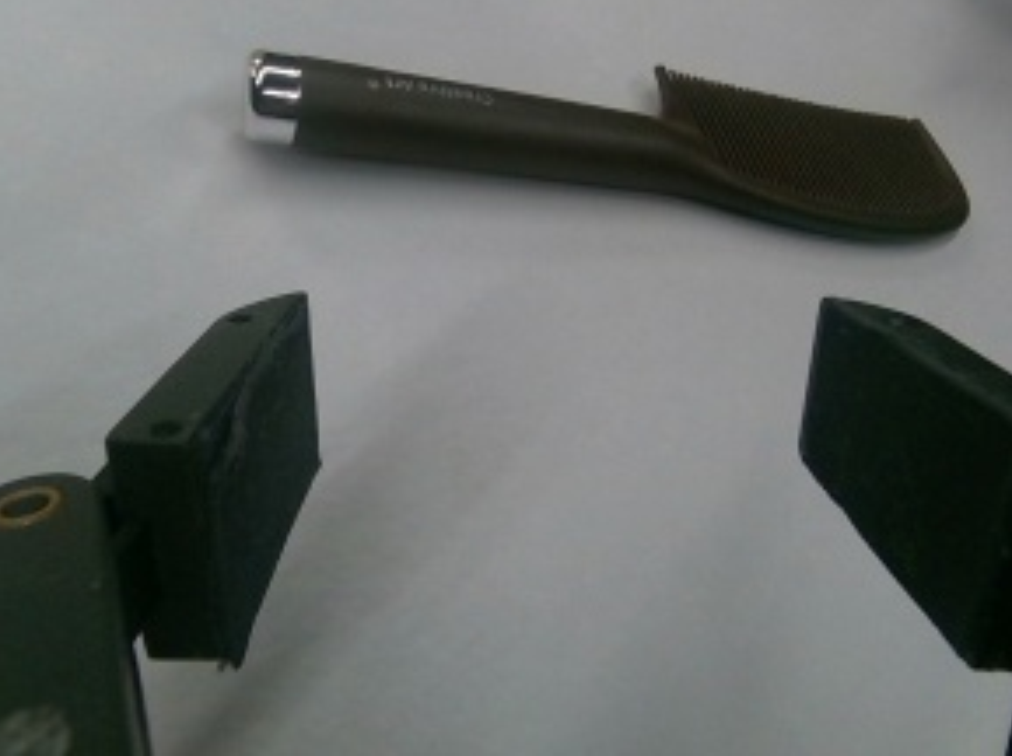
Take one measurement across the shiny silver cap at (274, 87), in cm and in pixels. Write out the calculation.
Actual size ≈ 1.8 cm
Edge pixels: (271, 142), (276, 55)
Size in pixels = √((276 - 271)² + (142 - 55)²) = 87 px
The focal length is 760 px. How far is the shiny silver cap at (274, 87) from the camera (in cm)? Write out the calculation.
Depth = focal length × actual size / size in pixels = 760 × 1.8 / 87 = 15.7 cm
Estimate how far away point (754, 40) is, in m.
0.252
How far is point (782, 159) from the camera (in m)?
0.210
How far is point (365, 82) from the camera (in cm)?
16.1
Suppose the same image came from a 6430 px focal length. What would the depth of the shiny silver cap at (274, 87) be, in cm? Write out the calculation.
Depth = focal length × actual size / size in pixels = 6430 × 1.8 / 87 = 133.0 cm
